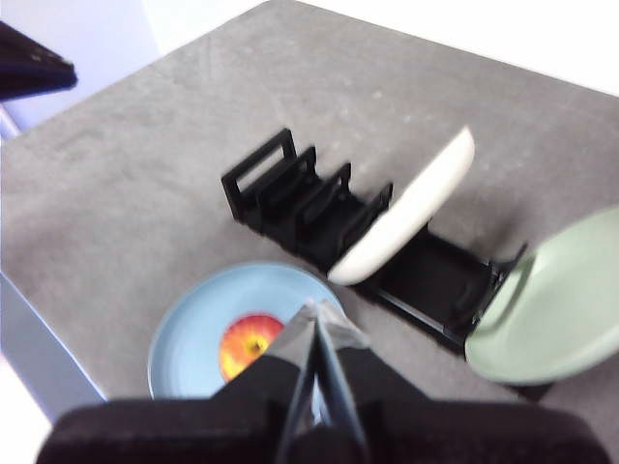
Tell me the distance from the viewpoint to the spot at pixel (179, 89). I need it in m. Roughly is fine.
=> 0.79
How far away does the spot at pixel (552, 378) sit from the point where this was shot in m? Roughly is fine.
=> 0.30
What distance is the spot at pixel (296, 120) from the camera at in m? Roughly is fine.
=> 0.71
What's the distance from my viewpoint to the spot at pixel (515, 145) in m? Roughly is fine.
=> 0.63
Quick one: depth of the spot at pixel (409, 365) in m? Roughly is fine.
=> 0.43
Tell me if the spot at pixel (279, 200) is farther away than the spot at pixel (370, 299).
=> yes
